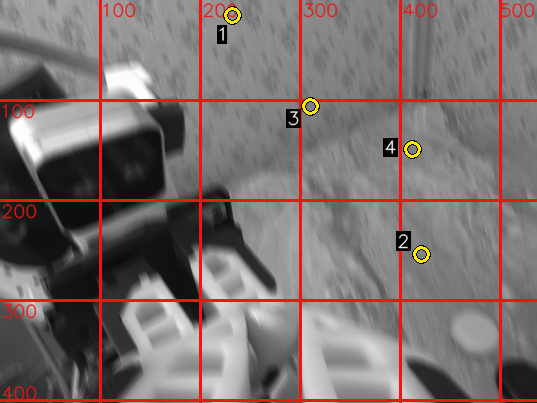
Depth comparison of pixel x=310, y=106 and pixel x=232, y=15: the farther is pixel x=310, y=106.
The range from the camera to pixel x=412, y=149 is 0.646 metres.
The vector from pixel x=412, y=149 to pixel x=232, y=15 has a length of 0.422 metres.
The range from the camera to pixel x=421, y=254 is 0.481 metres.
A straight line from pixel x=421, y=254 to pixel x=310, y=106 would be 0.410 metres long.
